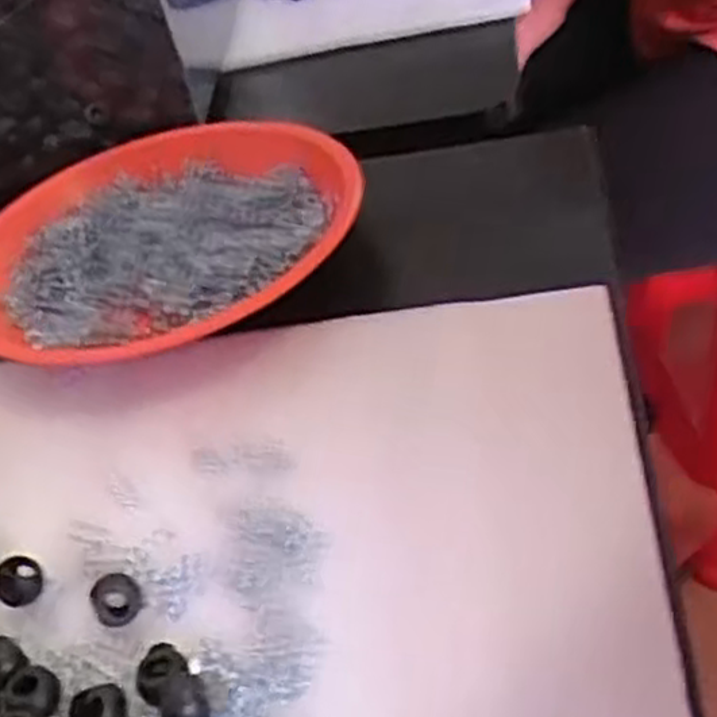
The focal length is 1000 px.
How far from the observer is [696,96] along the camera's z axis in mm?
735

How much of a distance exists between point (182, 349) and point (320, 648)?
0.484ft

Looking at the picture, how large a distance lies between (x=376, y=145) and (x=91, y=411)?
0.227 m

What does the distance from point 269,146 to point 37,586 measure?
266 millimetres

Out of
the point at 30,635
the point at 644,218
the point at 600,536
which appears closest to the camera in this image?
the point at 600,536

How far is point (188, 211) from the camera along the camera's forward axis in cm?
49.9

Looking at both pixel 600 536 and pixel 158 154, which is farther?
pixel 158 154

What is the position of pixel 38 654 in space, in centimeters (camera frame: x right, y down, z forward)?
(-10.7, 9.8, 32.8)

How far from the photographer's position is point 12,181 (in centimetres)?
59.1

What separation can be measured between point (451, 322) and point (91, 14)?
0.370 meters

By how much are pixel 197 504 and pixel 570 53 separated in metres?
0.813

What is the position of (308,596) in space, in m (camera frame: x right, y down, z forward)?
(-0.016, 0.078, 0.324)

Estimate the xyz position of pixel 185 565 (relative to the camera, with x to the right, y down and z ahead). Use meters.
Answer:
(-0.060, 0.072, 0.343)

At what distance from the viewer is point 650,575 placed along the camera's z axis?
0.293 meters

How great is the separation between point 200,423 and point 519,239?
186 mm

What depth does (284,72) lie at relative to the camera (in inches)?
25.70

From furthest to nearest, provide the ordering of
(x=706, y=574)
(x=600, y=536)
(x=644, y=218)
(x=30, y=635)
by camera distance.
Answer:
1. (x=706, y=574)
2. (x=644, y=218)
3. (x=30, y=635)
4. (x=600, y=536)

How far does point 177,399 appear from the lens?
1.311ft

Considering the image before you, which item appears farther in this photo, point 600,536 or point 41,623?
point 41,623

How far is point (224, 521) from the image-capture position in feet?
1.161

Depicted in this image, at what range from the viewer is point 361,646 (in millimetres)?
306

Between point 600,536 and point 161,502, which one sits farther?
point 161,502

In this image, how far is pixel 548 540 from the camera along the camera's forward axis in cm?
31.4
